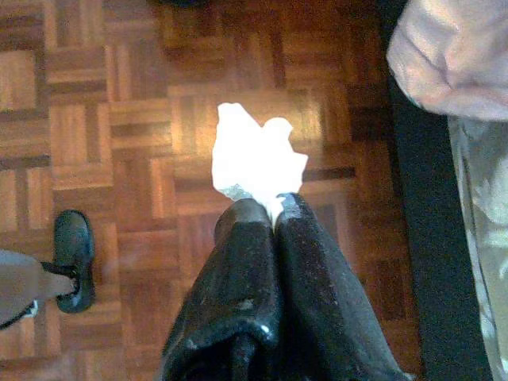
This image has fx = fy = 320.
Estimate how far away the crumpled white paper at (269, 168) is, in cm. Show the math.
Actual span ≈ 3.1 cm
Opposite edges: (213, 150), (302, 179)
Span in pixels = √((302 - 213)² + (179 - 150)²) = 94 px
Distance from the camera = focal length × actual span / span in pixels = 320 × 3.1 / 94 = 10.6 cm
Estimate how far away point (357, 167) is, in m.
0.67
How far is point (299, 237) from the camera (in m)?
0.07
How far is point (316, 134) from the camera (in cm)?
67.0
